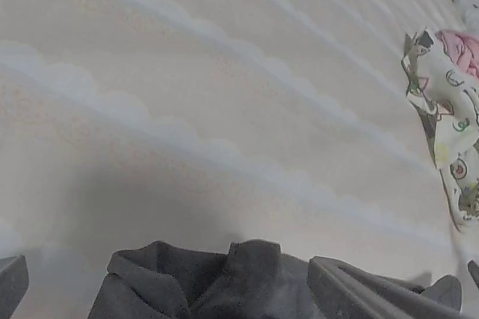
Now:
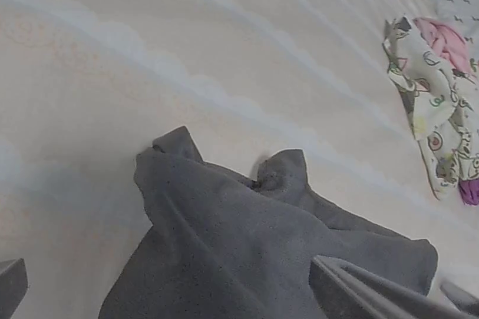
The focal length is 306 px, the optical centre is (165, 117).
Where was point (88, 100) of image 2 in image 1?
[27, 152]
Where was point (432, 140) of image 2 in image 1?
[455, 168]
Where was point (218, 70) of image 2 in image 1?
[187, 110]
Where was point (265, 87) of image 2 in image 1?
[247, 125]
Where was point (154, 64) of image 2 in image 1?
[107, 108]
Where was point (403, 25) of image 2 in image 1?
[425, 40]
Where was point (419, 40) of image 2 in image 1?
[442, 58]
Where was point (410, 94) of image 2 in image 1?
[432, 117]
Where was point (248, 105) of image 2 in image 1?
[222, 148]
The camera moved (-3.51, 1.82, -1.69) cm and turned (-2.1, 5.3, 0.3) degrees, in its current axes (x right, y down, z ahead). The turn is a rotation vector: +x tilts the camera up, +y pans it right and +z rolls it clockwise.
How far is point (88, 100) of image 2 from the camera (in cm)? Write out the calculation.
In image 1: (27, 152)
Lens distortion: too large to triangulate
Estimated depth ≈ 13.5 cm
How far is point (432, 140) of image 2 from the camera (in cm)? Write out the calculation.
In image 1: (455, 168)
Lens distortion: too large to triangulate
Estimated depth ≈ 32.8 cm
